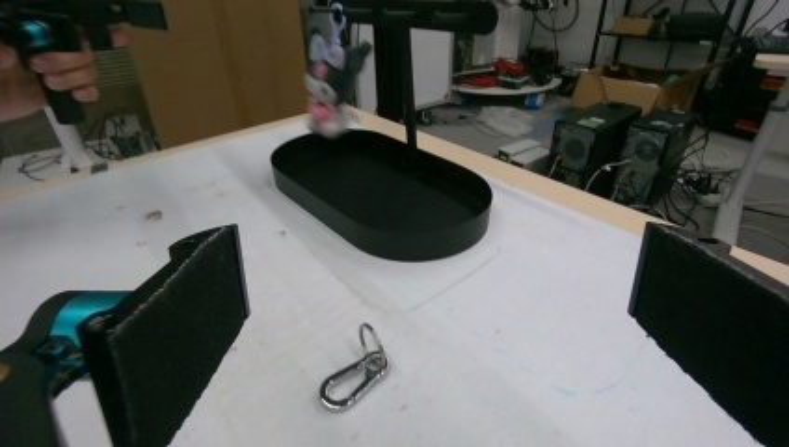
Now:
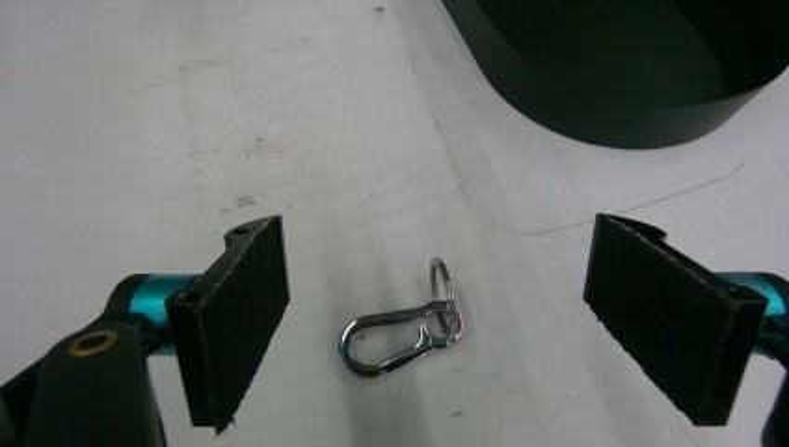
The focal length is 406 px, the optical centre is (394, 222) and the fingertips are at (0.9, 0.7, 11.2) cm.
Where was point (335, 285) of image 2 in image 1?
[306, 372]
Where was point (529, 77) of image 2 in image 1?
[380, 236]
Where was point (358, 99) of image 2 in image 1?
[285, 278]
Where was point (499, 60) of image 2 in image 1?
[363, 236]
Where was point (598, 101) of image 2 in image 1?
[417, 236]
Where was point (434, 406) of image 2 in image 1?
[389, 409]
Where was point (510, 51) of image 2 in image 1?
[366, 227]
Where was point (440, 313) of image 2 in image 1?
[374, 360]
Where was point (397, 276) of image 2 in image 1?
[341, 354]
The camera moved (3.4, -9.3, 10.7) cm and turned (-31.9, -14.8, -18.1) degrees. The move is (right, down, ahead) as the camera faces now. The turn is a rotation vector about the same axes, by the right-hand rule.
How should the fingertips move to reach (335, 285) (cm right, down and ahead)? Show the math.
Match in image 1: (306, 372)
Lens distortion: small
Corrected for the turn = (306, 372) rotated by (31.9, 14.8, 18.1) degrees = (410, 124)
Disparity in y = 124 - 285 = -161 px
Pixels from centre = 124 - 222 = -98 px
Depth = (focal length × move down - pixels from centre × move ahead) / disparity = (406 × (-9.3) - (-98) × 10.7) / (-161) = (-3775.8 - (-1048.6)) / (-161) = -2727.2 / (-161) = 16.9 cm
Right of the camera = (x - centre x) × depth / focal length = (335 - 394) × 16.9 / 406 = -2.5 cm
Down from the camera = (y - centre y) × depth / focal length = (285 - 222) × 16.9 / 406 = 2.6 cm
Offset = (right, down, depth) - fingertips = (-2.5, 2.6, 16.9) - (0.9, 0.7, 11.2) = (-3.4, 1.9, 5.7) cm
Would closing now pinch that exact spot? no
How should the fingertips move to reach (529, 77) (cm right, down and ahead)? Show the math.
Match in image 1: (380, 236)
Lens distortion: small
Corrected for the turn = (380, 236) rotated by (31.9, 14.8, 18.1) degrees = (530, 1)
Disparity in y = 1 - 77 = -76 px
Pixels from centre = 1 - 222 = -221 px
Depth = (focal length × move down - pixels from centre × move ahead) / disparity = (406 × (-9.3) - (-221) × 10.7) / (-76) = (-3775.8 - (-2364.7)) / (-76) = -1411.1 / (-76) = 18.6 cm
Right of the camera = (x - centre x) × depth / focal length = (529 - 394) × 18.6 / 406 = 6.2 cm
Down from the camera = (y - centre y) × depth / focal length = (77 - 222) × 18.6 / 406 = -6.6 cm
Offset = (right, down, depth) - fingertips = (6.2, -6.6, 18.6) - (0.9, 0.7, 11.2) = (5.3, -7.3, 7.4) cm
Would closing now pinch that exact spot? no
